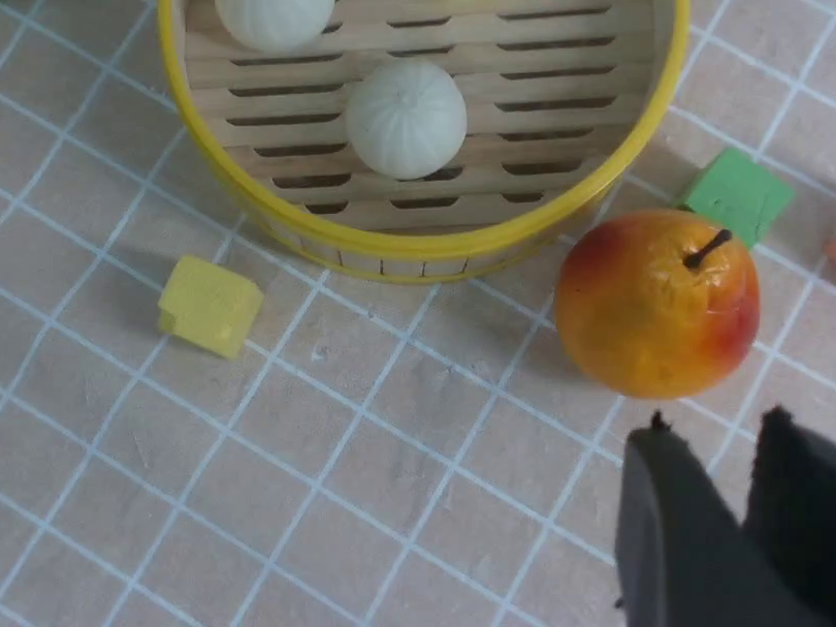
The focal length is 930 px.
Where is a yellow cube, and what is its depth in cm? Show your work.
Pixel: (209, 298)
Edges: (165, 287), (251, 324)
Span in pixels = sqrt((251 - 165)^2 + (324 - 287)^2) = 94 px
Physical span: about 4.0 cm
Distance = focal length * physical span / span in pixels = 930 * 4.0 / 94 = 39.6 cm
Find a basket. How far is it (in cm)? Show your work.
Pixel: (557, 52)
Edges: (169, 82), (675, 82)
Span in pixels = 675 - 169 = 506 px
Physical span: about 20.7 cm
Distance = focal length * physical span / span in pixels = 930 * 20.7 / 506 = 38.0 cm
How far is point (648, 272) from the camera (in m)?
0.352
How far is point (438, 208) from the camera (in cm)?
40.4
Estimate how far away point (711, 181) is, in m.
0.405
